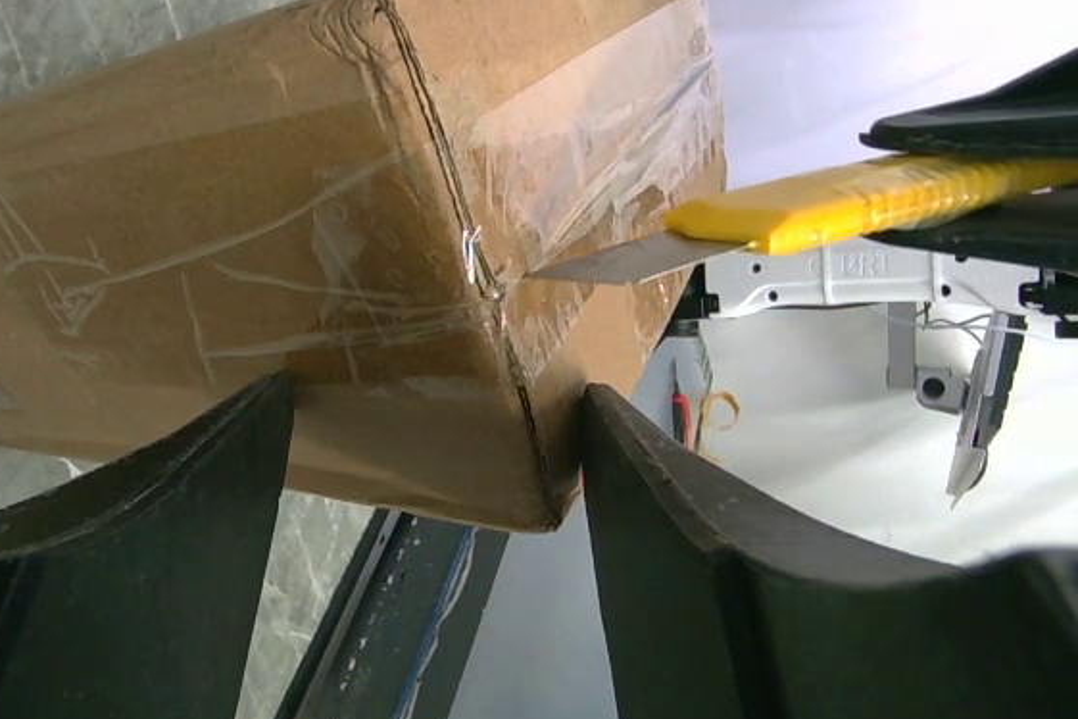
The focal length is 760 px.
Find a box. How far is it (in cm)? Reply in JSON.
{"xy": [319, 191], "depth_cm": 12.0}
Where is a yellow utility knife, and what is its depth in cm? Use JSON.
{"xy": [900, 191], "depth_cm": 13.3}
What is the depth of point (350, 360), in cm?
13.7
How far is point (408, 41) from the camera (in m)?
0.106
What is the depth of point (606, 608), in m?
0.117
